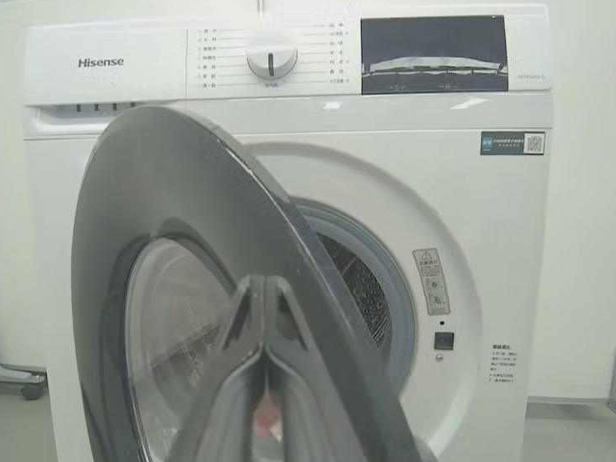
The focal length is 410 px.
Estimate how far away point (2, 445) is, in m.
0.837
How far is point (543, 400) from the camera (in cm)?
100.4
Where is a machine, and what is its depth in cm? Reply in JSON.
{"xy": [380, 102], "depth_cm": 38.1}
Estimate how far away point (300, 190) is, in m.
0.408
